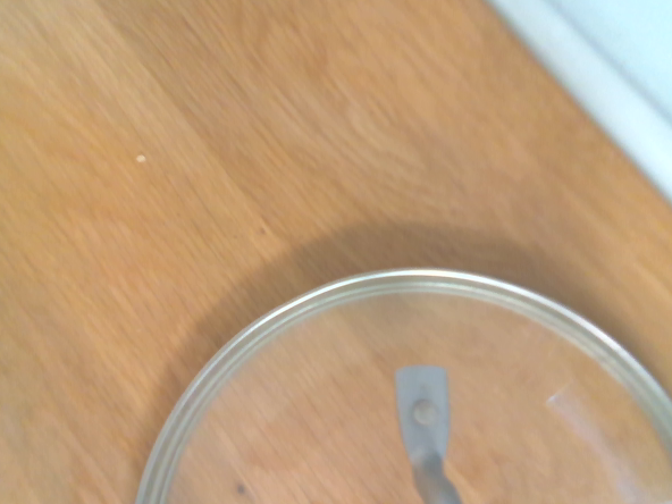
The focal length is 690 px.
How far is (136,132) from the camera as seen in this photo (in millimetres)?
228

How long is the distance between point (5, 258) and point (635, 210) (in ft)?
0.656

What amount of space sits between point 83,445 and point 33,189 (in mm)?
84

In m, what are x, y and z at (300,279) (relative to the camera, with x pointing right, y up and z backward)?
(-0.011, -0.009, -0.217)

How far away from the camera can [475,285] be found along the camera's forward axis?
0.679 feet

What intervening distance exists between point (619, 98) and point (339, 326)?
11.7 cm

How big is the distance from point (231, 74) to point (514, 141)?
9.6cm

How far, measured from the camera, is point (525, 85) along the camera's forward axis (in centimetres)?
22.7

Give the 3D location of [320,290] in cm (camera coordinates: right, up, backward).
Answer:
(-0.5, -1.1, -20.5)

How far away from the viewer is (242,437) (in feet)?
0.679

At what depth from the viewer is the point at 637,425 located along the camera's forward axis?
20.4 centimetres

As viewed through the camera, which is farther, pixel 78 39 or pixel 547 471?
pixel 78 39

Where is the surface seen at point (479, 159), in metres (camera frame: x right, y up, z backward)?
(0.046, 0.030, -0.223)

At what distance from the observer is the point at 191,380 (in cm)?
21.2

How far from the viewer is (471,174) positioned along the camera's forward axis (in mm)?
222

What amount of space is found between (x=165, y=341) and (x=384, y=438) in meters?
0.074

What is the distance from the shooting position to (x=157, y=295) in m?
0.217

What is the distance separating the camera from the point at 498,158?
0.223 meters

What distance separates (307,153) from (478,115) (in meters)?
0.057
